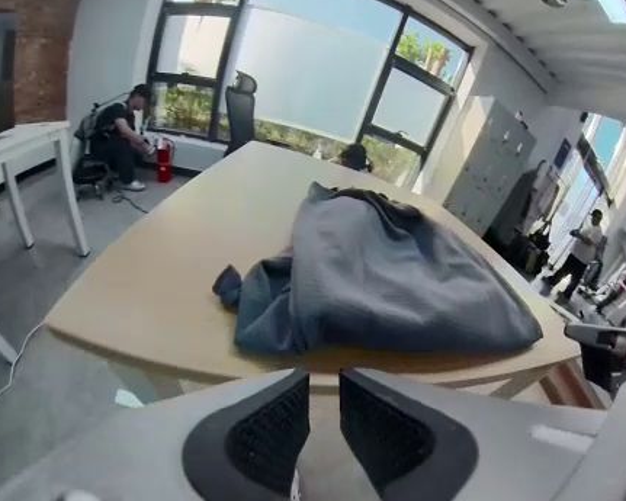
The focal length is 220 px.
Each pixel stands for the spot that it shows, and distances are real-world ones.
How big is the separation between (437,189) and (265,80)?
2217mm

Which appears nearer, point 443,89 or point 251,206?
point 251,206

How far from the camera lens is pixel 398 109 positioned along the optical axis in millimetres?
2229

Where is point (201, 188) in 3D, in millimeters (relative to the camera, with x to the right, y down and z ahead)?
(-205, -116, 376)

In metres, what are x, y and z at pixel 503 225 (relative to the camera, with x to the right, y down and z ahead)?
(2.615, -0.378, 2.448)

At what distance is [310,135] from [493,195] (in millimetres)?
2207

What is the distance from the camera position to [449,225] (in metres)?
0.745

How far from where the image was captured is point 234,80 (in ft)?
4.845

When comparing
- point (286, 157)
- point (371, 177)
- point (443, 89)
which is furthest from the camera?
point (443, 89)

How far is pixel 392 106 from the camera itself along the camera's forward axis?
2.211m

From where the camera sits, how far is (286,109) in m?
2.237

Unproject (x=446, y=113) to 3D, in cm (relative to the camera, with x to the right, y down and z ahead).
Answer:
(157.9, -166.5, 216.5)

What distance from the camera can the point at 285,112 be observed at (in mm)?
2258

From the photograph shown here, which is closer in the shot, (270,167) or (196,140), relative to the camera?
(270,167)

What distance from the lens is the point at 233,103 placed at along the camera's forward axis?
145.8 centimetres

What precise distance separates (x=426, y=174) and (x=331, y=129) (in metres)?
1.247

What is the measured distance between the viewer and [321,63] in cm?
196.7

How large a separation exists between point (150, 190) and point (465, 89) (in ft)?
11.329

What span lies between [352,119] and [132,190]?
2378mm

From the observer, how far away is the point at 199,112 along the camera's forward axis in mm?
2164

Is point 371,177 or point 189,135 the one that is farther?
point 189,135

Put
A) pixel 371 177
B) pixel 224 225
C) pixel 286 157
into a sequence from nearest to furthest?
pixel 224 225, pixel 286 157, pixel 371 177

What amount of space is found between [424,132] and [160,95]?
318.1 cm
